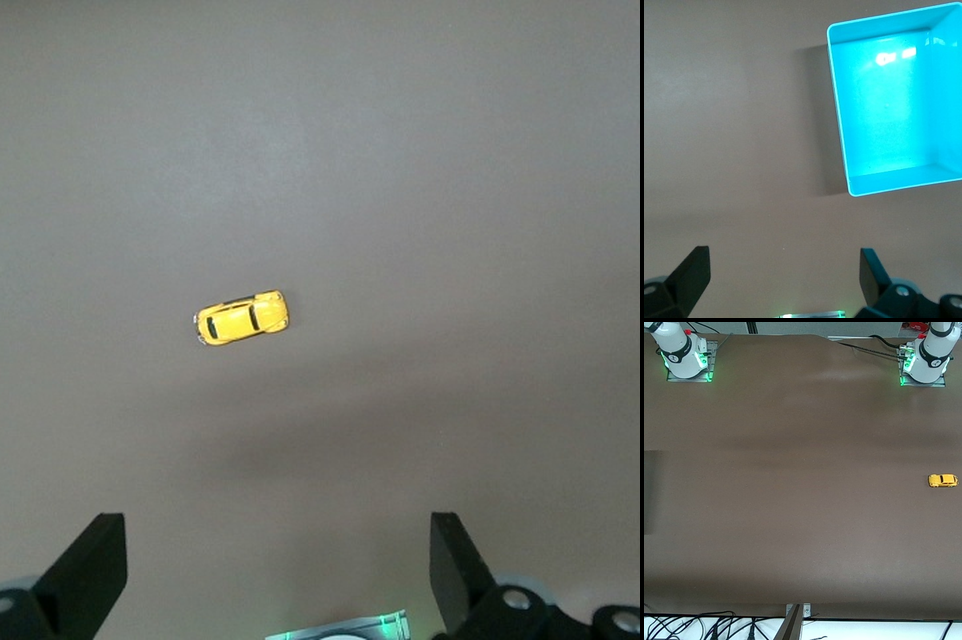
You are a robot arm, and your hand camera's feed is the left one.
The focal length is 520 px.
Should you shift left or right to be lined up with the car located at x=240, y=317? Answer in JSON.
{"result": "left"}
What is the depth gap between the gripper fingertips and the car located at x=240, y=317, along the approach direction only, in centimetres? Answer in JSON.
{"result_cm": 43.3}
